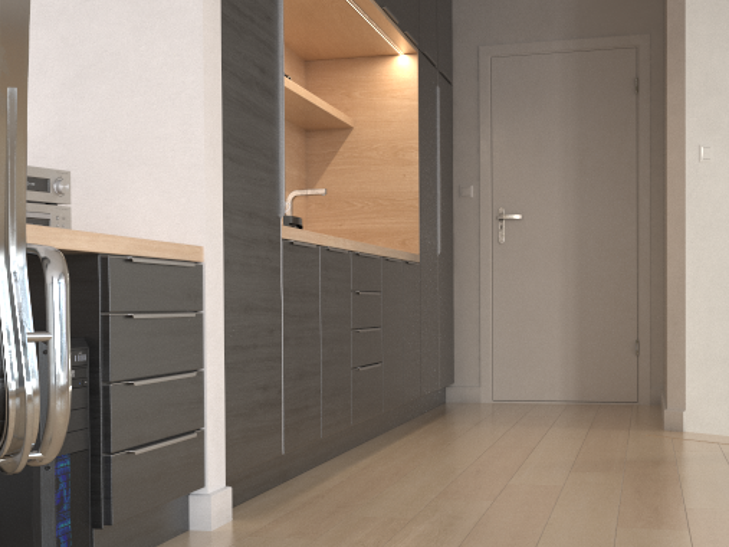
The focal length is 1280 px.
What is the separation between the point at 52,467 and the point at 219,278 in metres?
1.03

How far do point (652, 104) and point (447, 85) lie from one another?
1165 millimetres

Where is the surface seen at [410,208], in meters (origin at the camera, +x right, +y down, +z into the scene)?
(0.23, -0.33, 6.63)

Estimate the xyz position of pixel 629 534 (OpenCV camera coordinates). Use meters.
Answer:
(0.67, 0.67, 3.30)

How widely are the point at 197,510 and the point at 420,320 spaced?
3.42 meters

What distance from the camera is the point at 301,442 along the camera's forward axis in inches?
168

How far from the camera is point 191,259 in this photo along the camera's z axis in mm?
3247

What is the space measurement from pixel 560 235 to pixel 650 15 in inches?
53.0

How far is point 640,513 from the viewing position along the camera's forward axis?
3648mm

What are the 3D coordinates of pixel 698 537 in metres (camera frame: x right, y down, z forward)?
(0.83, 0.66, 3.27)

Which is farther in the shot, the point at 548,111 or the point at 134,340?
the point at 548,111

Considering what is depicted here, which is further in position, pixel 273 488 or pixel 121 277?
pixel 273 488

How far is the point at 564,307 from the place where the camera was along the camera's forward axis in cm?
768

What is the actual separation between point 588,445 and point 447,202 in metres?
2.52

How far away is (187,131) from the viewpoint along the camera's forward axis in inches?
132

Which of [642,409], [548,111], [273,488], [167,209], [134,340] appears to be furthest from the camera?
[548,111]

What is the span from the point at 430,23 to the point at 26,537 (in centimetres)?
502

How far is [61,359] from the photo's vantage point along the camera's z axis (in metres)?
1.46

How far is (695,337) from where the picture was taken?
19.7ft

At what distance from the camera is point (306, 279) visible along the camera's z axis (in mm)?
4378

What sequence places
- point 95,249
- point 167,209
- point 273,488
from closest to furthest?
point 95,249, point 167,209, point 273,488

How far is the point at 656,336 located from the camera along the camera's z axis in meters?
7.57

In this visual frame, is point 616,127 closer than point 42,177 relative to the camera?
No
